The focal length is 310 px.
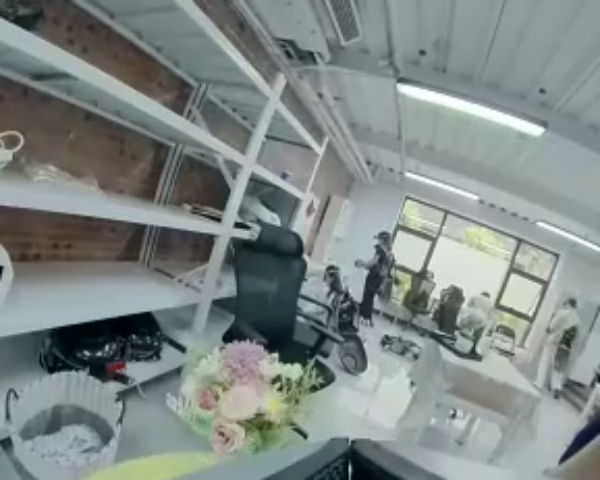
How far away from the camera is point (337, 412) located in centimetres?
220.5

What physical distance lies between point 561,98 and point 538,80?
0.28 meters

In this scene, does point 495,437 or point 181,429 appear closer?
point 181,429

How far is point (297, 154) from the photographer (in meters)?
3.94

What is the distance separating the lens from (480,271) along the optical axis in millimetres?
4480

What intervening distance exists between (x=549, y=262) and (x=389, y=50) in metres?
4.14

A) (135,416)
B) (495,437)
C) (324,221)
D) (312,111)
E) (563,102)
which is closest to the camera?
(135,416)

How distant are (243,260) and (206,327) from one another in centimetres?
100.2

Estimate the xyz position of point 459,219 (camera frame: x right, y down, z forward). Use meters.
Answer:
(2.566, -0.391, 4.693)

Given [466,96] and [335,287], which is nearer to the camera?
[466,96]

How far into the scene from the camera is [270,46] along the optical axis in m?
2.56

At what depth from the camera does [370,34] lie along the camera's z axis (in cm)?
247.5

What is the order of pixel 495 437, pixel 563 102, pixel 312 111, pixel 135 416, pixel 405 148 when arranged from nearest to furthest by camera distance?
pixel 135 416
pixel 563 102
pixel 495 437
pixel 312 111
pixel 405 148

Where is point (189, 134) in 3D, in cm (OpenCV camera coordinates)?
(-50.1, -48.3, 141.1)

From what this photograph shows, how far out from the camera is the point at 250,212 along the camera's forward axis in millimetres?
2539

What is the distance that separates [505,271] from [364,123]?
3.21 m

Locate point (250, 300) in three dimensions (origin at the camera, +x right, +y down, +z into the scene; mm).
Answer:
(-292, 343, 1794)

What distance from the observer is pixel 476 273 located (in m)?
4.50

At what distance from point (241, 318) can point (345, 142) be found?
3.42m

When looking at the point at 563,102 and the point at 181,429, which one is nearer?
the point at 181,429

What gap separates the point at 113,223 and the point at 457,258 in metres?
4.61

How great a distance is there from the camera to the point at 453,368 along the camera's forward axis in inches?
57.57

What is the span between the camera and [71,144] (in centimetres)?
151.8
